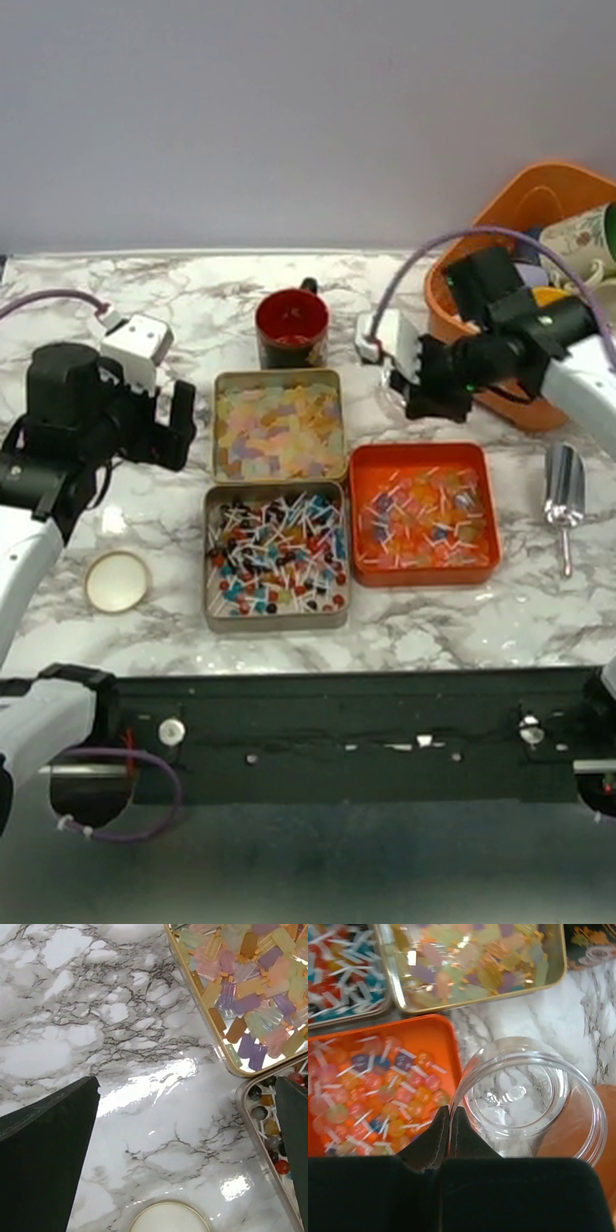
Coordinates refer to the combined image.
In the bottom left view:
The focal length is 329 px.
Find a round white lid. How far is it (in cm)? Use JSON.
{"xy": [170, 1224], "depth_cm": 32.0}
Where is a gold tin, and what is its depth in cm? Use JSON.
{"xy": [287, 957], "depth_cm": 34.5}
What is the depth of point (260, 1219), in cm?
32.2
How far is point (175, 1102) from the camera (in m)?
0.34
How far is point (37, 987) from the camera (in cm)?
35.7
